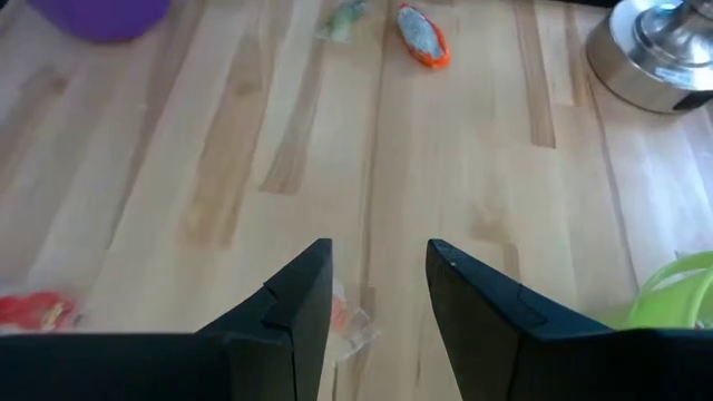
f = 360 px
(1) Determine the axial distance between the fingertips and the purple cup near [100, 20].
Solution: 24.6 cm
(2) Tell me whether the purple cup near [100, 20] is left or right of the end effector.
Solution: Left
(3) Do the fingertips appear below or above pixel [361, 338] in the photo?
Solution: Above
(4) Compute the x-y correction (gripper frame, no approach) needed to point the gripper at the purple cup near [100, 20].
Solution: Left 22.8 cm and up 9.0 cm
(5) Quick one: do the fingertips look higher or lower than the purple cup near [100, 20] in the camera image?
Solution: Lower
